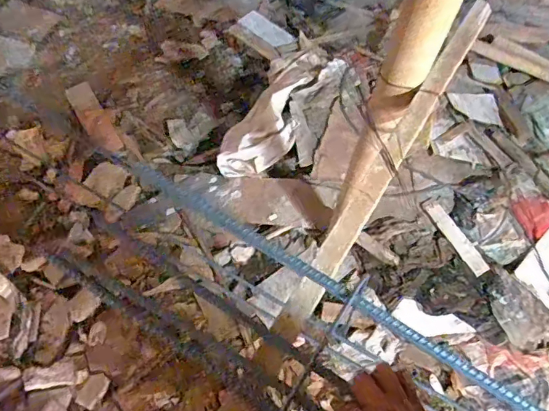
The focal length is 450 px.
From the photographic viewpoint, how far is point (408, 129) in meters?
0.664

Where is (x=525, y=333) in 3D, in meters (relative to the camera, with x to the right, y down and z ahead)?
(0.712, 0.362, 1.274)

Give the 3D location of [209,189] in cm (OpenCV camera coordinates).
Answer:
(-22.8, -5.5, 158.2)

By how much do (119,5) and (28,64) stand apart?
50.1cm

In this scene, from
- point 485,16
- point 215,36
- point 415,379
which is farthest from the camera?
point 215,36

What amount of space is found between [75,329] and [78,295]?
0.111 meters

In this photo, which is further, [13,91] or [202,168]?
[13,91]

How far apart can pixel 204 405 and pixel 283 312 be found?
0.357 metres

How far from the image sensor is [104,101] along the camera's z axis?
1815 mm

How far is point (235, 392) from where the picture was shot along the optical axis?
133.4 cm

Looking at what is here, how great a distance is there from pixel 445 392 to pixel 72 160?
1.490 metres

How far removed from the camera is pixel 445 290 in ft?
4.278

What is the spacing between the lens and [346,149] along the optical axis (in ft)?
4.862

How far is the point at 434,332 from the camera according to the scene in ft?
4.282

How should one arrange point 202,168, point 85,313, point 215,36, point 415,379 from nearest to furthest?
point 415,379, point 85,313, point 202,168, point 215,36

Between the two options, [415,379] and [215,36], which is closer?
[415,379]

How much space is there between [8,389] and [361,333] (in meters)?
1.038

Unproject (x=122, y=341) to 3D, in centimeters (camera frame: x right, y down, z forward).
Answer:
(-47.4, 42.7, 140.7)

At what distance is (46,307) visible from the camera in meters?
1.448

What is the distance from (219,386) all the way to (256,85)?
1.112m

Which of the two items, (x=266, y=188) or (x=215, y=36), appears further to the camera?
(x=215, y=36)

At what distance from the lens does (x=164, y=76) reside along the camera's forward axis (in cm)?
190.0

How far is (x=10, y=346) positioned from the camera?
1364 millimetres
